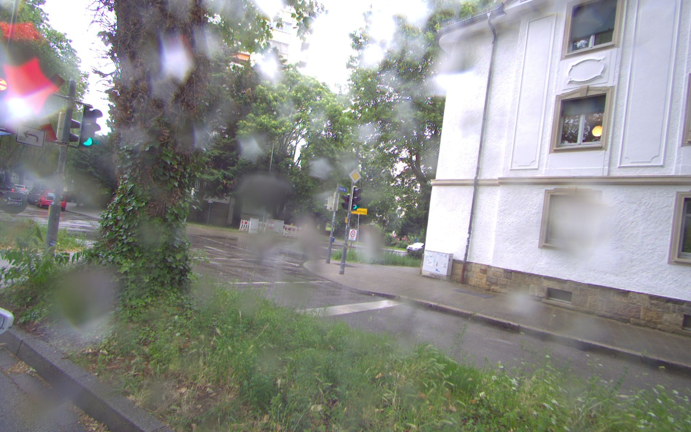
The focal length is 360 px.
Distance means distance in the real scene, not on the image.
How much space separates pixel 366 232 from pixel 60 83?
48.8 m

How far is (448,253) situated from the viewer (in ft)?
45.1

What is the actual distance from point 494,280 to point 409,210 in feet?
42.2

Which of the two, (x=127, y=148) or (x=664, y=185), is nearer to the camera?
(x=664, y=185)

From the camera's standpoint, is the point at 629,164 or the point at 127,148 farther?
the point at 127,148

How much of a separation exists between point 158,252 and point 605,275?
447 inches

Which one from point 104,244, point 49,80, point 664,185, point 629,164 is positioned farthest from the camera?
point 104,244

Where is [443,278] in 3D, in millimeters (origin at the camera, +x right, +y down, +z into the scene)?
(3720, 1949, 13738)

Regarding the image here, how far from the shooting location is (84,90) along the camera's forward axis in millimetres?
6786

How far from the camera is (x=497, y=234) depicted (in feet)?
41.0

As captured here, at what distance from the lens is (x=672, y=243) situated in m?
9.14

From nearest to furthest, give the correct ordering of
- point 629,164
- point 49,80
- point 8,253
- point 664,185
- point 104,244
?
point 49,80 < point 8,253 < point 664,185 < point 629,164 < point 104,244

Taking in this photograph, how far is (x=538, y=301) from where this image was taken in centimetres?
1120

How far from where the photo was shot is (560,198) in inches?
444

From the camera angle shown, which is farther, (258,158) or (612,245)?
(258,158)

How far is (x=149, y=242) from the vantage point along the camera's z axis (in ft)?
13.7

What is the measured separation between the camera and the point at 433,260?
14119mm

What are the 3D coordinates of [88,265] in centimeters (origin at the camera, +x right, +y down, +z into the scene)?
(-554, 81, 761)

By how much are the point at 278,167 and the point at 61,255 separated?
2704 cm

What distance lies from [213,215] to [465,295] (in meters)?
42.9

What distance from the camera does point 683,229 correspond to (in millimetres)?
9116

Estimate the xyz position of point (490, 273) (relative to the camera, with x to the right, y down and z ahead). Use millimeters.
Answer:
(5017, 1608, 12440)

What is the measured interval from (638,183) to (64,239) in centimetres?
1539
